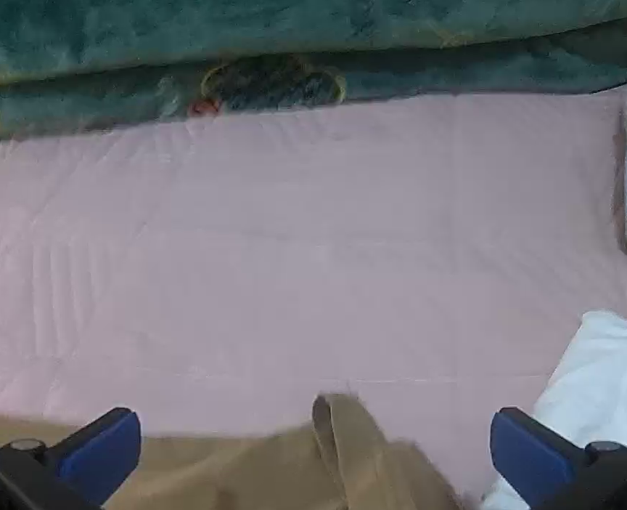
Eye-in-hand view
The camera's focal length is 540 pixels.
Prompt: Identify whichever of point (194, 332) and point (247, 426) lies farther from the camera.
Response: point (194, 332)

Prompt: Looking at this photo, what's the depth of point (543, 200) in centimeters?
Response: 45 centimeters

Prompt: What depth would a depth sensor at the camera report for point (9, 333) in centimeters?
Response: 39 centimeters

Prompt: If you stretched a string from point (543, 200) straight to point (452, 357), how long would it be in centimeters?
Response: 20 centimeters

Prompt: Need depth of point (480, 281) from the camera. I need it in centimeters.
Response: 39 centimeters

